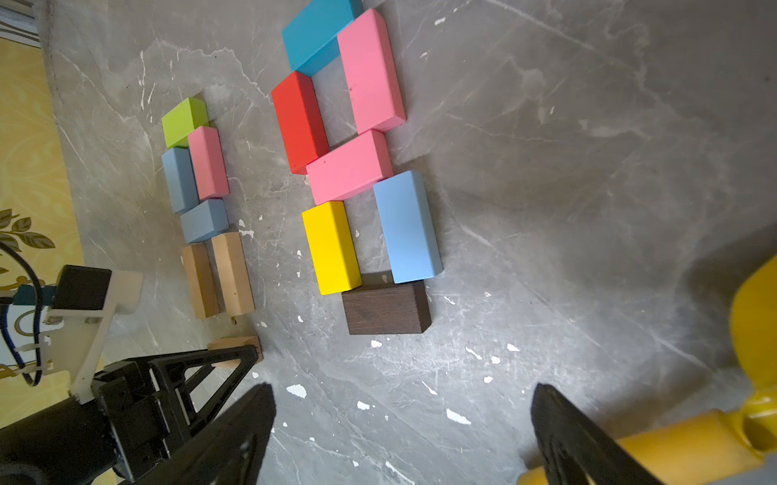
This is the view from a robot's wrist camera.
Q: Which way, and how far, should the hand shift sideways to be centered on the red block @ (295, 102)? Measure in centimeters. Count left as positive.
A: 7.3
Q: In this image, how far are the gripper's fingertips from the yellow block @ (325, 221)? Measure in centimeters.
A: 12.9
Q: Where does the teal block @ (311, 32) sit, left or right, with respect to the gripper?
A: left
Q: Tell me which way, left or right, the TCP should go for the pink block @ (362, 39).
A: left
Q: After going 7 centimeters forward, am I still short of the red block @ (295, 102)?
A: yes
Q: How far should you strafe to line up with the dark brown block @ (384, 308)? Measure in centimeters. Use signs: + is left.
A: 0.9
